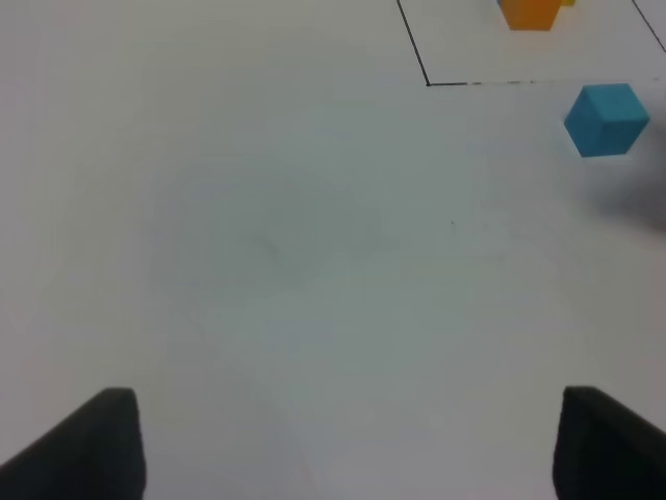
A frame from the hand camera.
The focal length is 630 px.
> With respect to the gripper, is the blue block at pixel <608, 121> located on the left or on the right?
Right.
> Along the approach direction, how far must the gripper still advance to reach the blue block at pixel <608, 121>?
361 millimeters.
